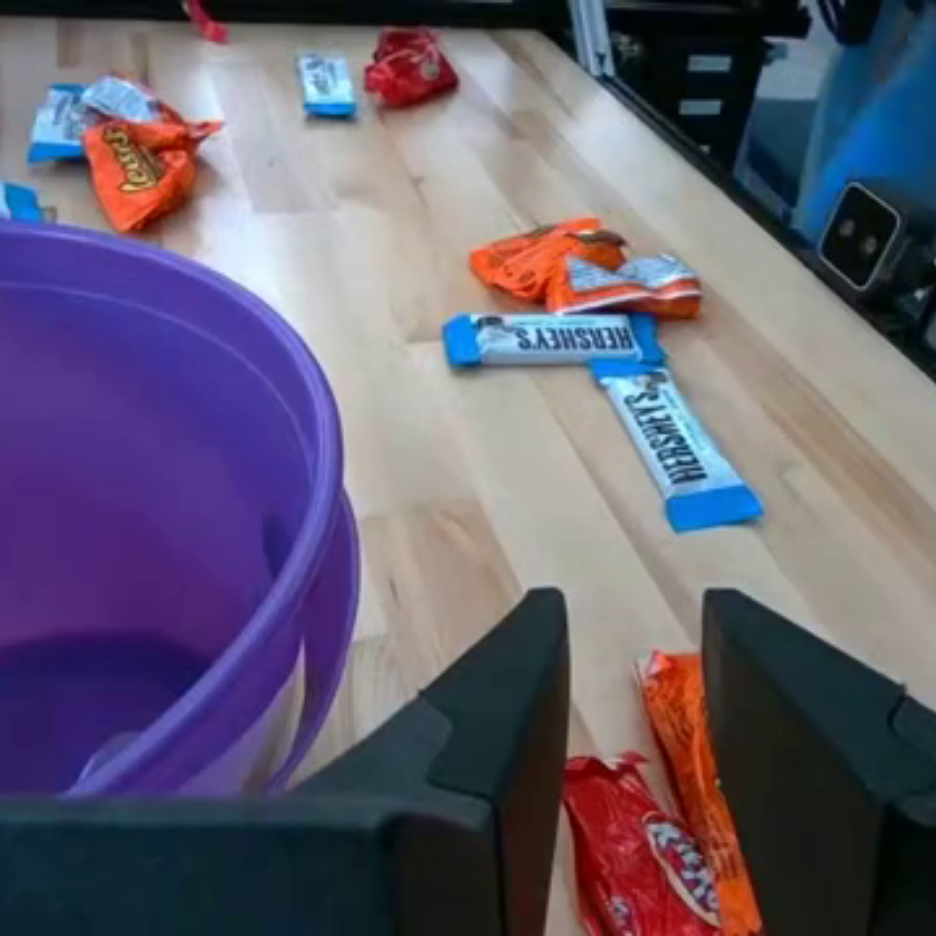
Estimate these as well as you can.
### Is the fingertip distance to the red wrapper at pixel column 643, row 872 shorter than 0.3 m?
yes

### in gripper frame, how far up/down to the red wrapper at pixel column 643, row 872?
down 0.097 m

